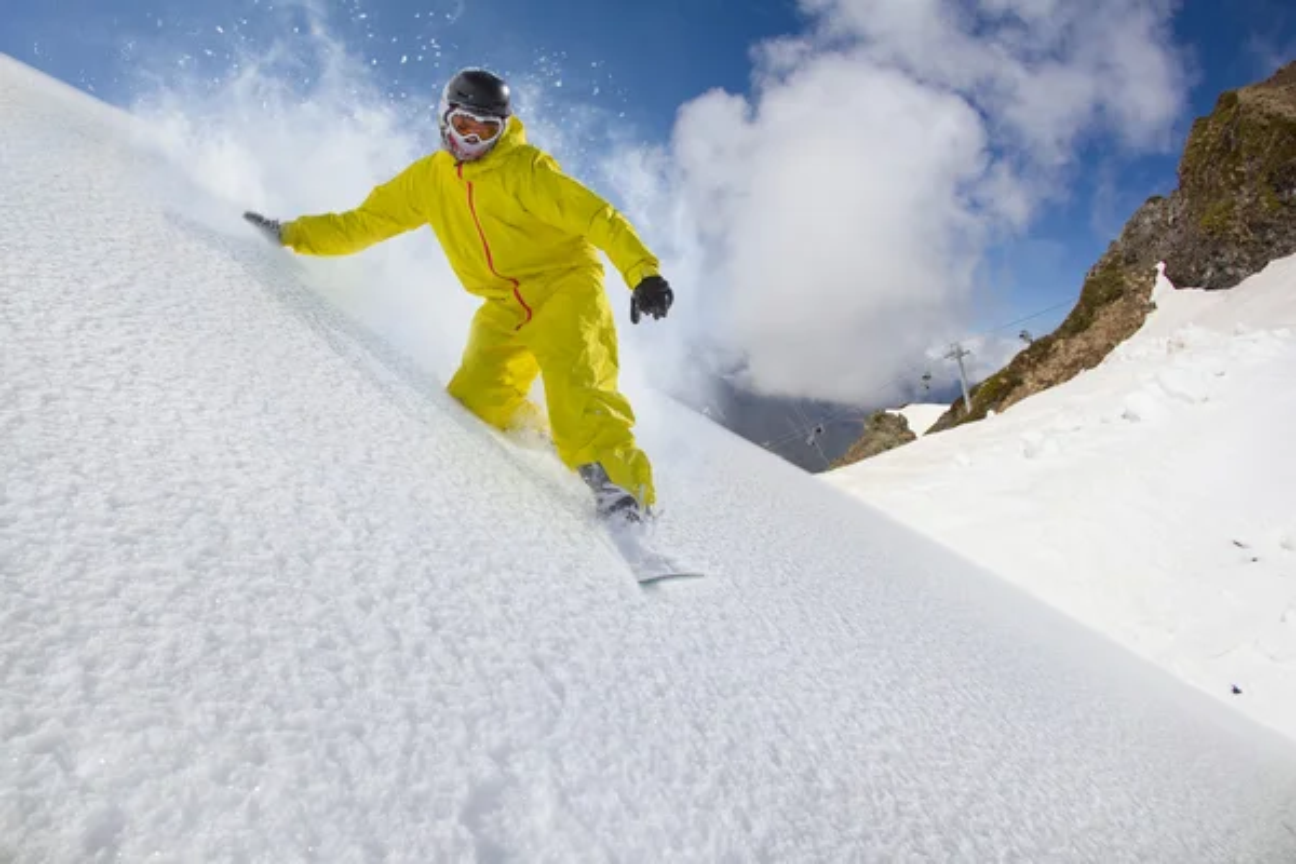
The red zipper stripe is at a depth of 3.06 m.
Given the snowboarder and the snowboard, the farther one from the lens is the snowboarder.
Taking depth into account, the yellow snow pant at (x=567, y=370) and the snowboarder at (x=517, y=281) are 0.45 m apart.
